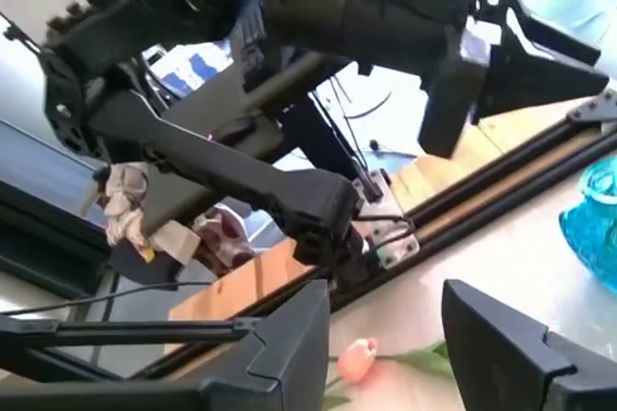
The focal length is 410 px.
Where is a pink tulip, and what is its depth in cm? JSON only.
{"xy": [356, 358], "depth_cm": 43.5}
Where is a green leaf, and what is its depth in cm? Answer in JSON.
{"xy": [340, 399], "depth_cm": 44.3}
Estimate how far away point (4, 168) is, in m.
2.38
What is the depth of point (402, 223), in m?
0.53
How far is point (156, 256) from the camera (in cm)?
143.6
